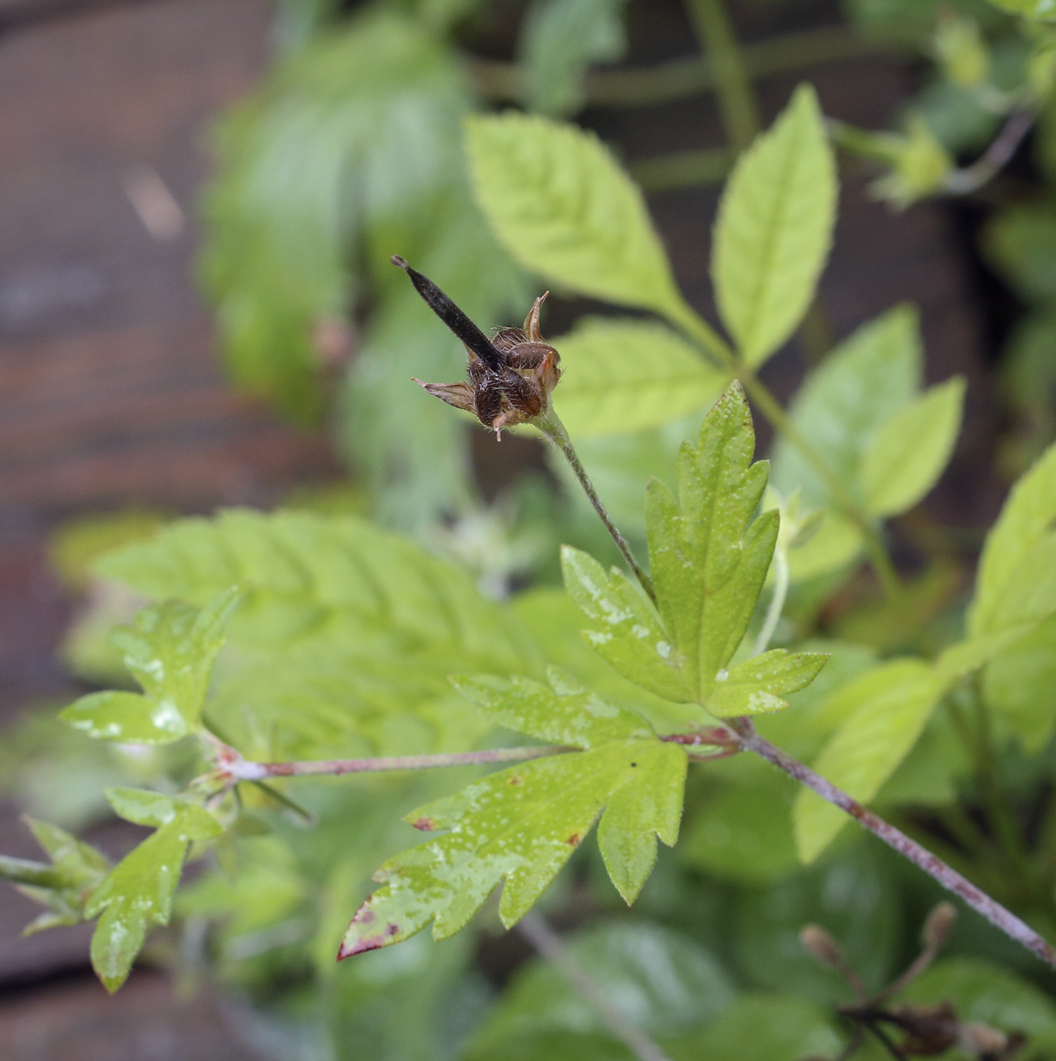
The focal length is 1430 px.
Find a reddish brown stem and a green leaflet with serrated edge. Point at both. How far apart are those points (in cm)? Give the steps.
Reddish brown stem: at (378, 766), depth ≈ 17.5 cm
Green leaflet with serrated edge: at (527, 837), depth ≈ 17.0 cm
Gap across the image ≈ 2.0 cm
Depth gap = 17.5 - 17.0 = 0.5 cm
Total distance = √(gap across the image² + depth gap²) = √(2.0² + 0.5²) = 2.1 cm
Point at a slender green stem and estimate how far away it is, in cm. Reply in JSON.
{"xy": [829, 482], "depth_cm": 24.2}
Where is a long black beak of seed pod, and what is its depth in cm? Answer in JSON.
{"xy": [452, 316], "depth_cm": 15.5}
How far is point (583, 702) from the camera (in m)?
0.176
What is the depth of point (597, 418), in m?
0.236
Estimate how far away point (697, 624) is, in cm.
17.4
